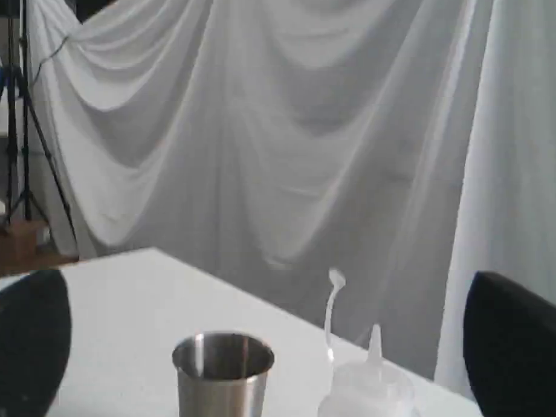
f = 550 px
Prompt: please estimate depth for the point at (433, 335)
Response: ~145 centimeters

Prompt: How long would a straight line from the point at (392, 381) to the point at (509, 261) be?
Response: ~107 centimeters

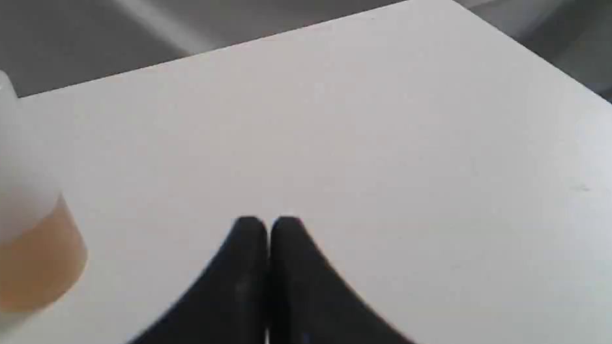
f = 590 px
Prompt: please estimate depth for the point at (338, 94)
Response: ~56 centimeters

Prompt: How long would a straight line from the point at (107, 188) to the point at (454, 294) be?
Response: ~29 centimeters

